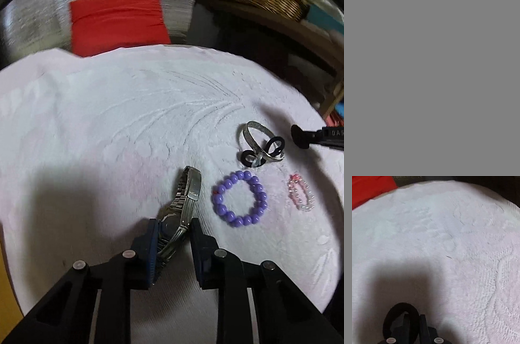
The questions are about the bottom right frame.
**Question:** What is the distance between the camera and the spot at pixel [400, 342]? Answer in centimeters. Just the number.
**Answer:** 7

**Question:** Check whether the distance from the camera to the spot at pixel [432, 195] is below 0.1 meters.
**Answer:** no

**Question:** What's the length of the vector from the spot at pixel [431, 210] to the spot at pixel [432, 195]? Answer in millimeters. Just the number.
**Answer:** 81

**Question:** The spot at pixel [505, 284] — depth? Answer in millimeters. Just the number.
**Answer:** 131

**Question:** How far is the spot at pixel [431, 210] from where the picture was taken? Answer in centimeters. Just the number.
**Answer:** 24

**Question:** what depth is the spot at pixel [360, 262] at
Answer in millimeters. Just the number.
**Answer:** 175

